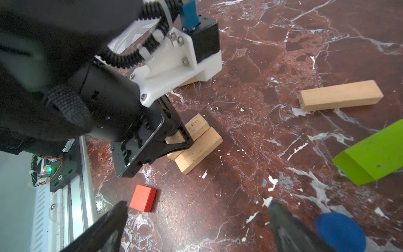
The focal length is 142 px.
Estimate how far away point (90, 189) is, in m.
0.269
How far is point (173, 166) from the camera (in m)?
0.230
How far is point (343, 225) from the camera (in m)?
0.127
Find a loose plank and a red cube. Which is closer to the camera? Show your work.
Loose plank: at (340, 95), depth ~ 17.8 cm
Red cube: at (143, 198), depth ~ 20.6 cm
Comparison: 17.8 < 20.6
Closer to the camera: loose plank
